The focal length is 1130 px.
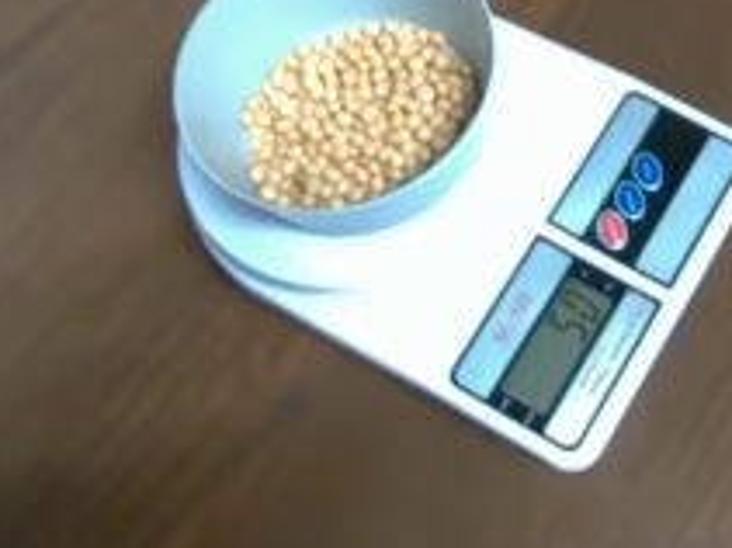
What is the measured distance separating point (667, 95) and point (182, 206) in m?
0.21

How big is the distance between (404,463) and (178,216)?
15.1cm

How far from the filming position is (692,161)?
434 mm

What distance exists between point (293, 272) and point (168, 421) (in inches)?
3.28

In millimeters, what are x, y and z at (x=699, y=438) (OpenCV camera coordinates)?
(125, 62, 409)

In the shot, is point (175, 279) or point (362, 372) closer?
point (362, 372)

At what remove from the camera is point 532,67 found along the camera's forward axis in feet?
1.51

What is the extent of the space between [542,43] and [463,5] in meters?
0.06

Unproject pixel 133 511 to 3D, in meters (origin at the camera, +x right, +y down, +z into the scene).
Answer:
(-0.087, 0.092, 0.456)

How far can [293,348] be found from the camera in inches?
18.35

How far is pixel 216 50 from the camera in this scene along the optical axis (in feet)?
1.45

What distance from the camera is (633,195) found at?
17.10 inches

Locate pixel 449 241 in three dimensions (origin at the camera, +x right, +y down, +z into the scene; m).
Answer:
(0.034, -0.013, 0.438)

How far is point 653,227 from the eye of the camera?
16.88 inches

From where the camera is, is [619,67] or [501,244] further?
[619,67]

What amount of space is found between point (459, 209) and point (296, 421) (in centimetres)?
10.5

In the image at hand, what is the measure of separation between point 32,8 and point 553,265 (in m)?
0.30

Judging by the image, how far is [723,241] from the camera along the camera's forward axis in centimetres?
43.6

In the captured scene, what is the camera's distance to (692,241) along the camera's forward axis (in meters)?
0.42

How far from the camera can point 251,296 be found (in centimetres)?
48.0
